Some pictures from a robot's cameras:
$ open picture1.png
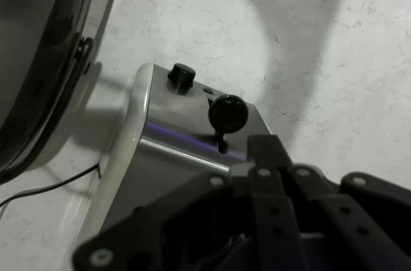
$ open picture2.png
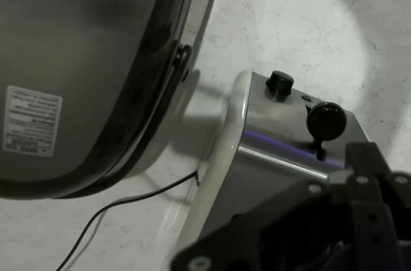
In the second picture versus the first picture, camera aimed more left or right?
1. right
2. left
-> 2.
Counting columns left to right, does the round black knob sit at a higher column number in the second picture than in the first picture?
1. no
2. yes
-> 2.
